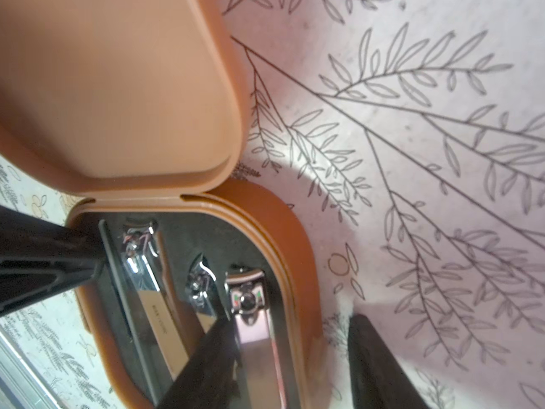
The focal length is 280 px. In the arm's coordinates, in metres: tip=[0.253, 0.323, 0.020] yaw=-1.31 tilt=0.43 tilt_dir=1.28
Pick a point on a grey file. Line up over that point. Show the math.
Grey file: pixel (122, 282)
Spot straight below the gripper: (290, 338)
Error right in the image ≈ -0.071 m
Error up in the image ≈ 0.005 m
Image right, in the arm's axes = (cos(yaw), sin(yaw)) = (cos(-1.31), sin(-1.31)) = (0.258, -0.966)
Image up, in the arm's axes = (-sin(yaw), cos(yaw)) = (0.966, 0.258)
Move = error right * image right + error up * image up = -0.071 * (0.258, -0.966) + 0.005 * (0.966, 0.258) = (-0.013, 0.070) m
New position = tip + move = (0.253, 0.323) + (-0.013, 0.070) = (0.240, 0.393) m
Length of the move = sqrt((-0.013)^2 + 0.070^2) = 0.071 m
Lined up before the move (within 0.02 m)? 0.071 >= 0.02, so no
